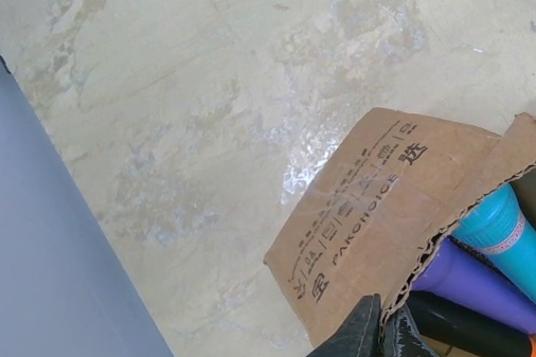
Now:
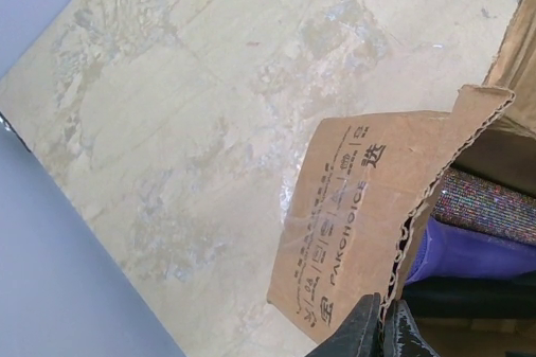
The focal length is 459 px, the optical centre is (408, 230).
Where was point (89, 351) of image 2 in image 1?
[51, 305]
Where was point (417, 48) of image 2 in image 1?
[457, 48]
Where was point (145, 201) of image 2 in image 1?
[135, 153]
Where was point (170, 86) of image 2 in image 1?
[182, 34]
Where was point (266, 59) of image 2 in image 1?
[293, 27]
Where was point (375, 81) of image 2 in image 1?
[406, 73]
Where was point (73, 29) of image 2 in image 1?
out of view
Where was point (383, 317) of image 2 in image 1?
on the gripper
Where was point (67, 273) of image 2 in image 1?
[36, 216]
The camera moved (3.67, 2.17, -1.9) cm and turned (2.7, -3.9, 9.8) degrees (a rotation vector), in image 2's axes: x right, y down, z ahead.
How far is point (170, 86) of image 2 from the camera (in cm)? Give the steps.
In image 1: (182, 34)
Lens distortion: small
Corrected for the turn = (182, 34) rotated by (-2.7, 3.9, -9.8) degrees = (196, 101)
Disparity in x = 196 - 170 = 26 px
Pixels from centre = 196 - 408 = -212 px
Depth = (focal length * move right - pixels from centre * move ahead) / disparity = (459 * 3.67 - (-212) * (-1.9)) / 26 = (1684.53 - 402.8) / 26 = 1281.73 / 26 = 49.3 cm
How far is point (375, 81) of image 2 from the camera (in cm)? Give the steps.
In image 1: (406, 73)
Lens distortion: small
Corrected for the turn = (406, 73) rotated by (-2.7, 3.9, -9.8) degrees = (412, 97)
Disparity in x = 412 - 375 = 37 px
Pixels from centre = 412 - 408 = 4 px
Depth = (focal length * move right - pixels from centre * move ahead) / disparity = (459 * 3.67 - 4 * (-1.9)) / 37 = (1684.53 - (-7.6)) / 37 = 1692.13 / 37 = 45.7 cm
